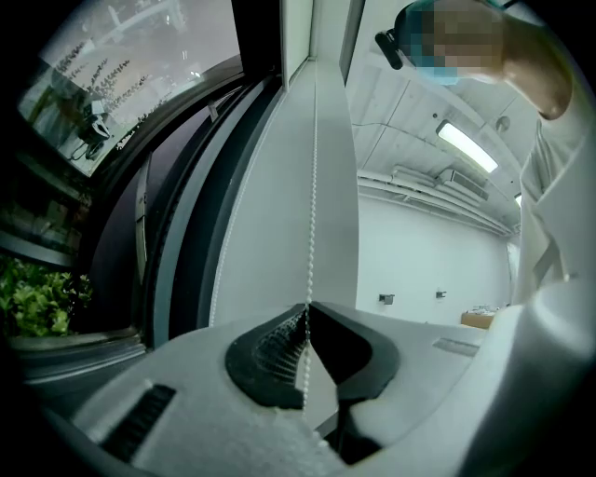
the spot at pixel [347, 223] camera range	23 cm
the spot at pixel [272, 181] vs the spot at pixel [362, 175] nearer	The spot at pixel [272, 181]
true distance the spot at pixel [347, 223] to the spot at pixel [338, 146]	19 cm
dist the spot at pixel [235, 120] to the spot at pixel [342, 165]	24 cm
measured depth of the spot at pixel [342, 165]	26 cm
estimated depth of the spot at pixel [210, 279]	19 cm
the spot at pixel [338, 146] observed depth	28 cm
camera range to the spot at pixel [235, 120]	22 cm
